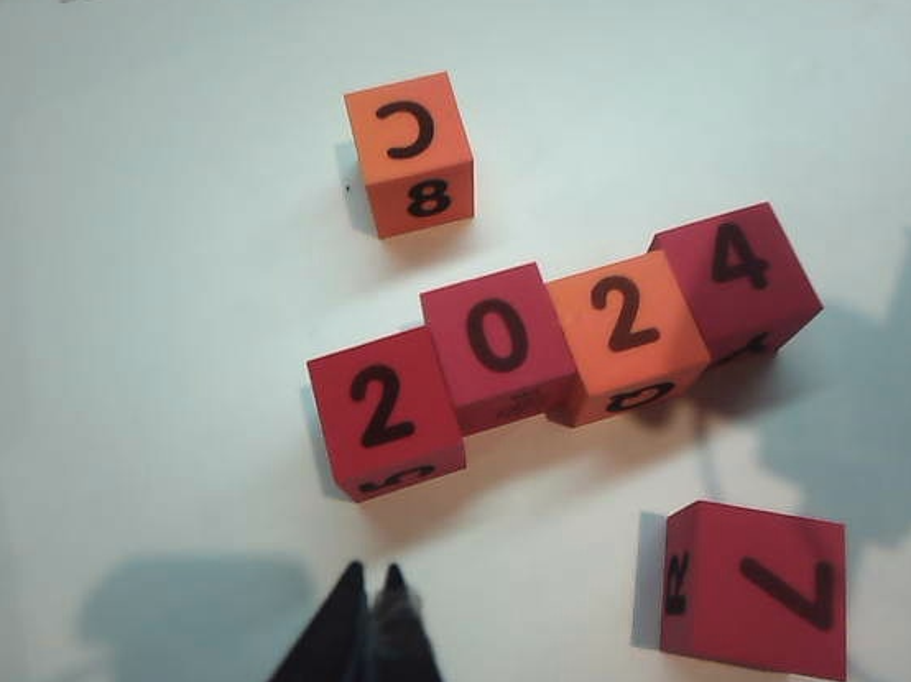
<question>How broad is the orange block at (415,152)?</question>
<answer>The width of the orange block at (415,152) is 0.049 metres.</answer>
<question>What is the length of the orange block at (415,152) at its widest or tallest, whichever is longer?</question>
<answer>The real-world length of the orange block at (415,152) comes to approximately 0.069 metres.</answer>
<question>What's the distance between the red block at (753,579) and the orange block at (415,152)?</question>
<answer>Straight-line distance, the red block at (753,579) to the orange block at (415,152): 0.215 metres.</answer>
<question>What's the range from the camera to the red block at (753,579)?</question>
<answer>The red block at (753,579) lies at roughly 0.257 metres from the camera.</answer>
